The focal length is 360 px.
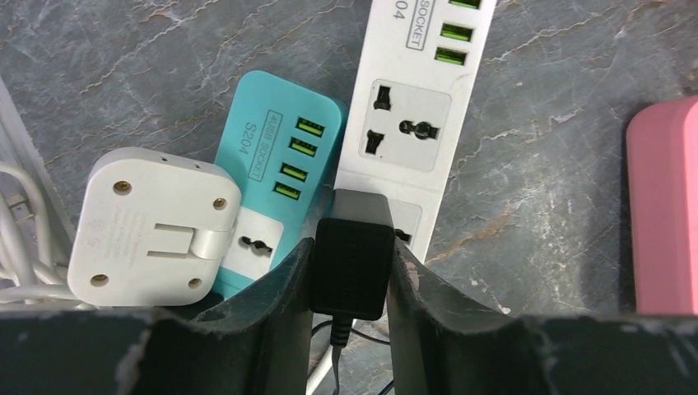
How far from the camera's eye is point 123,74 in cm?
18.8

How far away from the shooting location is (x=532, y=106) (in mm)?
175

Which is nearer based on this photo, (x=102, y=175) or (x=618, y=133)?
(x=102, y=175)

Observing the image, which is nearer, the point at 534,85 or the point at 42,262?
the point at 534,85

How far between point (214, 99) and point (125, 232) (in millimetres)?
84

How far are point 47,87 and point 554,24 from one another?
10.42 inches

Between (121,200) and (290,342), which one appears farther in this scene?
(121,200)

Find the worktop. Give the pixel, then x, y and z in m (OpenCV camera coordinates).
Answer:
(165, 66), at (-0.100, -0.069, 0.185)

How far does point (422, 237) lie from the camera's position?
0.536ft

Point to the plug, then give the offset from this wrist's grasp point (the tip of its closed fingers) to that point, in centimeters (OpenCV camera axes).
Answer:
[351, 263], offset (0.1, 0.3, -3.0)

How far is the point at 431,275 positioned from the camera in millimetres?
100

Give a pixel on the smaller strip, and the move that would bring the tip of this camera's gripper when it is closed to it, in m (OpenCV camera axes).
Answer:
(276, 92), offset (-0.032, -0.065, 0.005)

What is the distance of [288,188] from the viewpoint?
16.5 cm

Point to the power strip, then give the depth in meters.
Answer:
(411, 123), 0.152 meters

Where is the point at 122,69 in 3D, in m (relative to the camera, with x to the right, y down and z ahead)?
(-0.124, -0.069, 0.188)

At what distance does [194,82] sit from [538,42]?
0.568 ft

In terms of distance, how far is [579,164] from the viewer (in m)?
0.18

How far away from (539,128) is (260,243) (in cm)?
15.0

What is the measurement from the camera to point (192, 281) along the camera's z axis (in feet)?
0.53

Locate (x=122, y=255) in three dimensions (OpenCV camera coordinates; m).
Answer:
(-0.091, 0.022, 0.138)

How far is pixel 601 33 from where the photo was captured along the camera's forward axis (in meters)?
0.17
